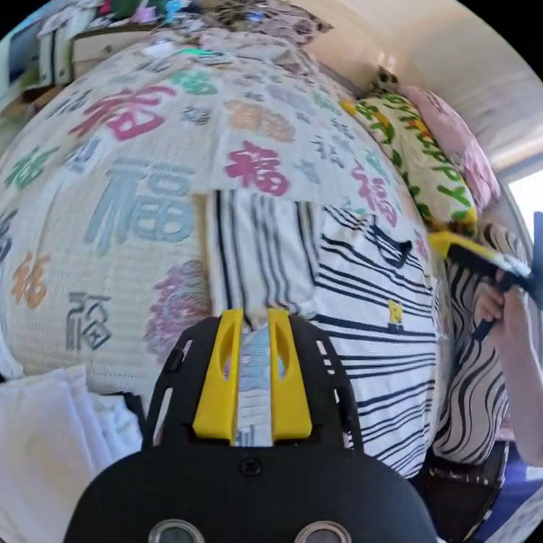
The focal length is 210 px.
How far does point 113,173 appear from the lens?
0.737 feet

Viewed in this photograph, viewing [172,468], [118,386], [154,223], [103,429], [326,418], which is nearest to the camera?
[172,468]

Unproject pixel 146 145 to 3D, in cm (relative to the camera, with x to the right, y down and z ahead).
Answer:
(-19.2, -21.3, 26.4)

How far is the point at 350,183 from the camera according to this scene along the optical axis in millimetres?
491

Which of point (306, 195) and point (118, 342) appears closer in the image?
point (118, 342)

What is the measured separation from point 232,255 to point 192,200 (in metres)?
0.10

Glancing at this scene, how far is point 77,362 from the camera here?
0.463 feet

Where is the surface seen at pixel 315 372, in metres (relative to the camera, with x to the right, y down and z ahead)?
(0.019, 0.041, 0.076)

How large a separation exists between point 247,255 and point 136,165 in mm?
219

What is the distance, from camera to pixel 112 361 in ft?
0.53

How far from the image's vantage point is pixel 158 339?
19.6 cm

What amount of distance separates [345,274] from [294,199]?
0.533 ft

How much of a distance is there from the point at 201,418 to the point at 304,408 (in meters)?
0.04

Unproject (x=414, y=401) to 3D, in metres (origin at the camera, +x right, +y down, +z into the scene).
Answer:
(0.389, 0.319, 0.395)

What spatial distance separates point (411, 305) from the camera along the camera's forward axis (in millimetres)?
473

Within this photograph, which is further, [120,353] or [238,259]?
[238,259]

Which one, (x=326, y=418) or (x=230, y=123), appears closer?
(x=326, y=418)

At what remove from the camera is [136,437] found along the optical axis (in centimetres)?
11.7

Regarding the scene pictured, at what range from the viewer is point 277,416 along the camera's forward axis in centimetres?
5.8

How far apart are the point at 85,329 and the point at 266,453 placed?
0.23 m

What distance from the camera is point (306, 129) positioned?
49.7cm

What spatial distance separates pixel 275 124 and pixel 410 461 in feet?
3.14

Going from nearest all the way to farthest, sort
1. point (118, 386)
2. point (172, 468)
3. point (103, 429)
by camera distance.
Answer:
point (172, 468), point (103, 429), point (118, 386)
